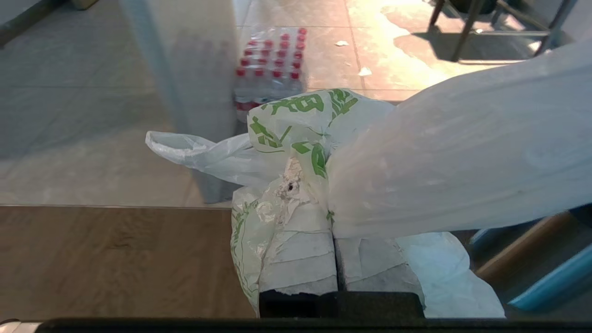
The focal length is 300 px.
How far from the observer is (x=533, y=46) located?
1563 mm

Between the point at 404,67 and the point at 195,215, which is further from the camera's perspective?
the point at 404,67

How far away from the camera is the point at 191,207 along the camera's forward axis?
2.896 feet

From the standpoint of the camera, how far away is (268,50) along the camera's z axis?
1.096 metres

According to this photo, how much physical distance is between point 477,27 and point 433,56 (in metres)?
0.488

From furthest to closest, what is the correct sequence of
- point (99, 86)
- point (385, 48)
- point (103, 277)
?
point (385, 48)
point (99, 86)
point (103, 277)

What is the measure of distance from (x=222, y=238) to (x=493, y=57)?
5.064 feet

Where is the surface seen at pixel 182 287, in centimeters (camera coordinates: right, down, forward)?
(-27.9, 29.2, 73.1)

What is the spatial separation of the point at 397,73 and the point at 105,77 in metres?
1.322

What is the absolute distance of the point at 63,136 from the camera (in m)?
1.085

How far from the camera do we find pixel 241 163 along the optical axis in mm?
190

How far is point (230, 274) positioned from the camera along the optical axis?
2.480 feet

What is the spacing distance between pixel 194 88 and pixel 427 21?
162.0 cm

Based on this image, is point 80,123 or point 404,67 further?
point 404,67

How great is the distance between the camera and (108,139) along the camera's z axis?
107.4 cm

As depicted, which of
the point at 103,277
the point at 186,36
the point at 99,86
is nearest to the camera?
the point at 186,36

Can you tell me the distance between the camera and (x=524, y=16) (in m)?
1.613

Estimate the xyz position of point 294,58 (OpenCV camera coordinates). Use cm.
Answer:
(-0.6, -39.2, 106.6)

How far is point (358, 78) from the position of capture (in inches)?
52.70

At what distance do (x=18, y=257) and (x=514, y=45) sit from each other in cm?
221.6

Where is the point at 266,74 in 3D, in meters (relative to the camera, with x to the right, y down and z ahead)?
(-0.099, -0.313, 0.998)

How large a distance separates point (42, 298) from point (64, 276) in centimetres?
5.8

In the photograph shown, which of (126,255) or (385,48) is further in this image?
(385,48)
